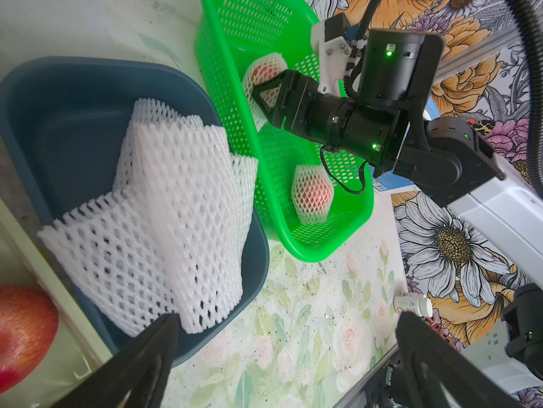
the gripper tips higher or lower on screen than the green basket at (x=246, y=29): lower
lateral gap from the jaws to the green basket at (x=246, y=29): left 7.2 centimeters
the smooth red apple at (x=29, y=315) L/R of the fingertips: left
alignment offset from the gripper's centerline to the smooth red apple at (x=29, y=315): left 16.5 centimeters, down 3.9 centimeters
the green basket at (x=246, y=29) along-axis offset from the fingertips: 39.2 centimeters
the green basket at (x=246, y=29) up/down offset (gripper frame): up 15.0 centimeters
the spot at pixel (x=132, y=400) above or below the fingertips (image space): below
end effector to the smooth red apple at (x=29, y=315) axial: 3.5 centimeters
